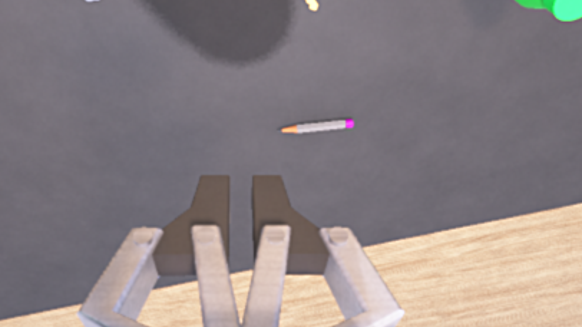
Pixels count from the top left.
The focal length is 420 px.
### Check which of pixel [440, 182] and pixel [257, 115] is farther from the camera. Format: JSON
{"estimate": "pixel [440, 182]"}

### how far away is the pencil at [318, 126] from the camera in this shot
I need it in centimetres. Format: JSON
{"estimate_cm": 49.1}

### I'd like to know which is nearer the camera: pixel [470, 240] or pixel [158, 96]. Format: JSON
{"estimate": "pixel [158, 96]"}

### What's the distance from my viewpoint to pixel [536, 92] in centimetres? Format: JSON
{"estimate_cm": 50.8}

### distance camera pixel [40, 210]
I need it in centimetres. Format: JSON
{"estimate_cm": 54.5}

